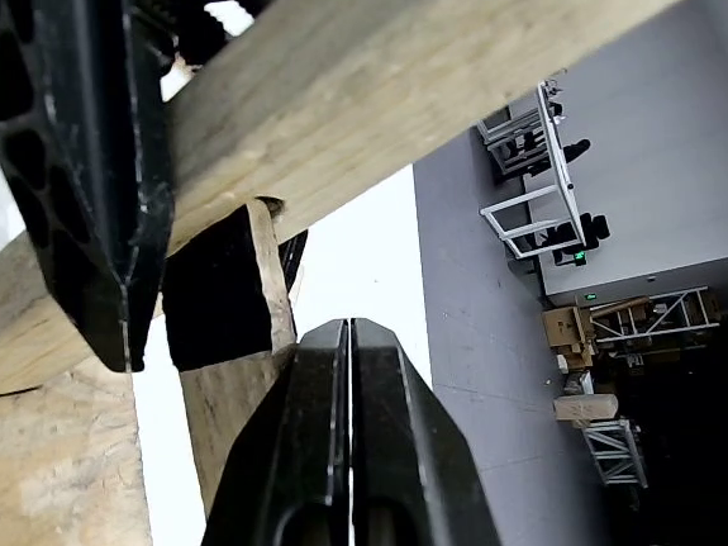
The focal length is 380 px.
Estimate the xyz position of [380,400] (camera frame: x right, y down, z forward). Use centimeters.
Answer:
(0.3, 2.1, 6.2)

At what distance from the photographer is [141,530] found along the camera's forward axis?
0.152 meters

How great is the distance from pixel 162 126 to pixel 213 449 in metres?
0.075

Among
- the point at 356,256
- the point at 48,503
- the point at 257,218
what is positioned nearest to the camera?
the point at 257,218

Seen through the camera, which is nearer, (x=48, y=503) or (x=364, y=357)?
(x=364, y=357)

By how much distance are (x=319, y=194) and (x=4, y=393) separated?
142 millimetres

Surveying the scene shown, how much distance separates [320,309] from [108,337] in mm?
227

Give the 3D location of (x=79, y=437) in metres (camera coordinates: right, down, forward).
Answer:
(-0.114, 0.066, 0.146)

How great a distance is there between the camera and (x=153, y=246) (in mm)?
65

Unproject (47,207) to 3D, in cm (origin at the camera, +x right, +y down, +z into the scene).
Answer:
(-5.0, -1.0, 6.1)

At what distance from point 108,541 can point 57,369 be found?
0.242 ft

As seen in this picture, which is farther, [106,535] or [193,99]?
[106,535]

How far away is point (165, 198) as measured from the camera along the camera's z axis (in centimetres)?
6.6

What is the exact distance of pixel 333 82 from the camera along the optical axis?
0.208 ft

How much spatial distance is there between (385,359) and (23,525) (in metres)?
0.159

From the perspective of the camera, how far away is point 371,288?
35.7 cm

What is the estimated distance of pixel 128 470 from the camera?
15.5cm

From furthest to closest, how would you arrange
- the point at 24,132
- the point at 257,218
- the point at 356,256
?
the point at 356,256, the point at 257,218, the point at 24,132

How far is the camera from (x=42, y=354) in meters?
0.117

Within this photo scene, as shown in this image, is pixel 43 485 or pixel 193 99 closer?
pixel 193 99

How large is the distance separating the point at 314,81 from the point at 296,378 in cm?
5.1

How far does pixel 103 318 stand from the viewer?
0.065 meters

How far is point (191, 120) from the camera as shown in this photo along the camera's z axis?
0.073 metres
